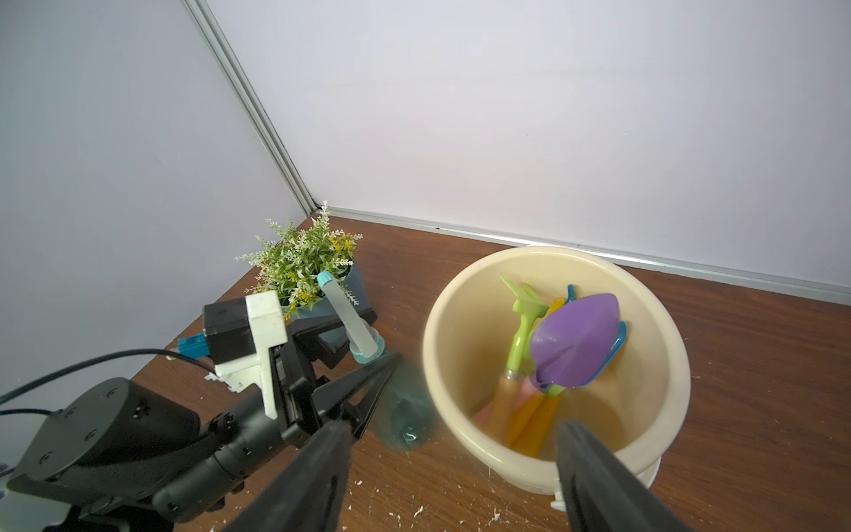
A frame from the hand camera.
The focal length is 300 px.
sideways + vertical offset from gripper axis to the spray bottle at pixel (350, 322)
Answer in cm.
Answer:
left 8.6, down 7.9
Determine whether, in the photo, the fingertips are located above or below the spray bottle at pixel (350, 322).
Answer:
below
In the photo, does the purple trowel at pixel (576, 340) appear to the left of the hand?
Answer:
no
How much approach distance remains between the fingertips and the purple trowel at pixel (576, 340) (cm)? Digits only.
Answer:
18.1
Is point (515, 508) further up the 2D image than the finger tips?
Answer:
no
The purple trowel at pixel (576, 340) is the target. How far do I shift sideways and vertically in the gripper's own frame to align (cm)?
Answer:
right 13.6, down 11.0
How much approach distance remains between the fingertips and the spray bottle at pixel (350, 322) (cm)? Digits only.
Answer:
16.4
